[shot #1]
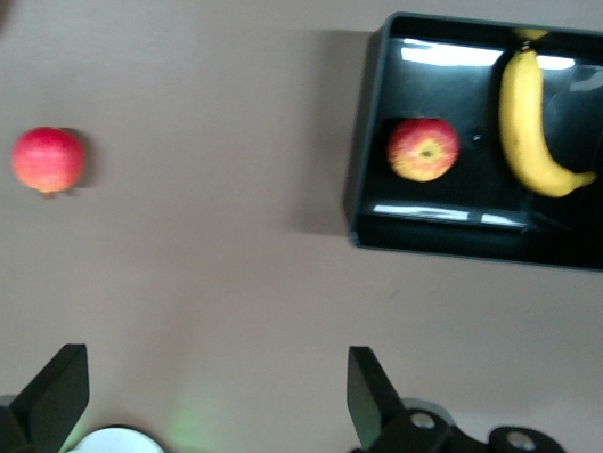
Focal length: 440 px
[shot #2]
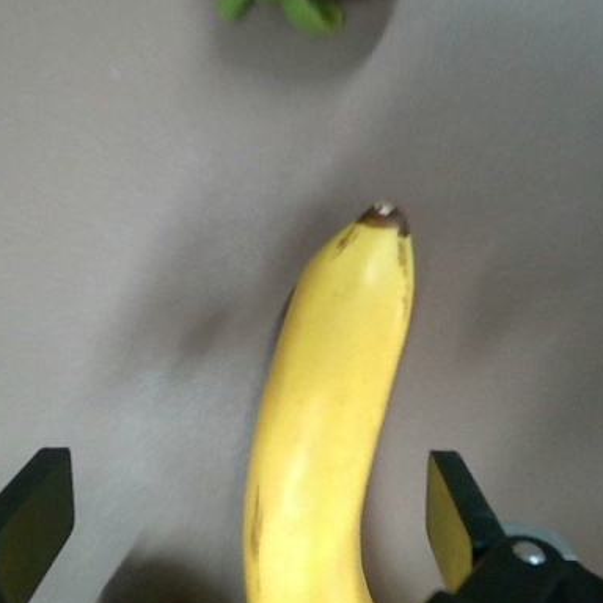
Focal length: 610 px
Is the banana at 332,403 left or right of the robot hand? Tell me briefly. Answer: For the banana at 332,403, it's right.
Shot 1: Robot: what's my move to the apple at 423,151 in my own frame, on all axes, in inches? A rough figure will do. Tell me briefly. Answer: 8 inches right, 4 inches up and 13 inches forward, relative to the hand.
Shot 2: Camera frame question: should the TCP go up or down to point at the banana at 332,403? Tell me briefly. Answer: Needs to go up.
